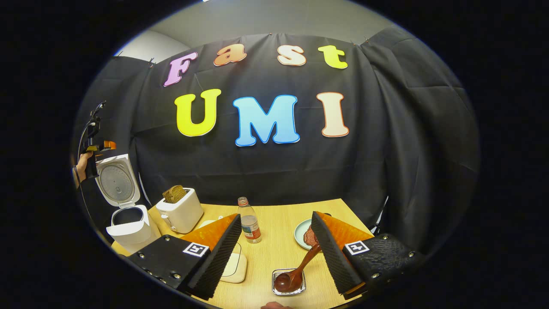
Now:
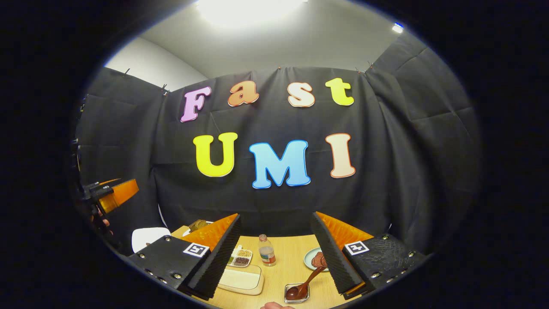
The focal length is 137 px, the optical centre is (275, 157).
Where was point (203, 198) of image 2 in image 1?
[182, 163]
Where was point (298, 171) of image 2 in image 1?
[286, 126]
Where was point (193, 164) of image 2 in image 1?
[173, 126]
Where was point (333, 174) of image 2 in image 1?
[324, 132]
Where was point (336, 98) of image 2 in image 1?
[329, 61]
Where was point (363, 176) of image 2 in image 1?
[358, 139]
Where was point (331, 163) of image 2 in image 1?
[323, 121]
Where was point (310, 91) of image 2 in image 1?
[302, 53]
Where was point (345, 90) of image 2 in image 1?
[339, 56]
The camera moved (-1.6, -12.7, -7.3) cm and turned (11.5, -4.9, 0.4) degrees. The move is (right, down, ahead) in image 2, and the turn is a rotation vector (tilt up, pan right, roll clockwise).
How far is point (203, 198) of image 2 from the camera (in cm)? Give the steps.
Same point in image 1: (182, 163)
Lens distortion: too large to triangulate
Depth ≈ 79.5 cm
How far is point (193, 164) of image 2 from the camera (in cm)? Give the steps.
Same point in image 1: (173, 126)
Lens distortion: too large to triangulate
Depth ≈ 81.7 cm
